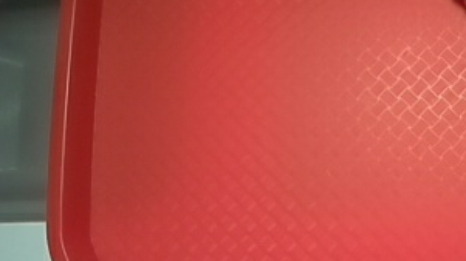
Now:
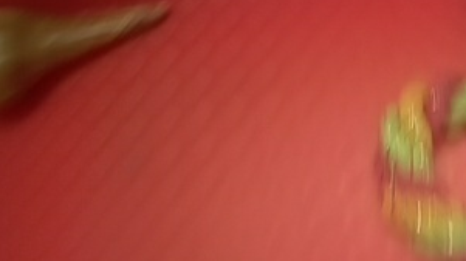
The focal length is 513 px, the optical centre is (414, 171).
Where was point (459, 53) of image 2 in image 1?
out of view
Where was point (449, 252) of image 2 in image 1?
out of view
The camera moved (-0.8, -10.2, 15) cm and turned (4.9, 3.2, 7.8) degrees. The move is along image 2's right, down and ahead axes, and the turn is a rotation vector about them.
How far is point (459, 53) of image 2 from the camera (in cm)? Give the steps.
Match in image 1: out of view, so can't triangulate
Depth by eye ≈ 17.9 cm
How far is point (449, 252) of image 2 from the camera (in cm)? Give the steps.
Match in image 1: out of view, so can't triangulate
Depth by eye ≈ 16.1 cm
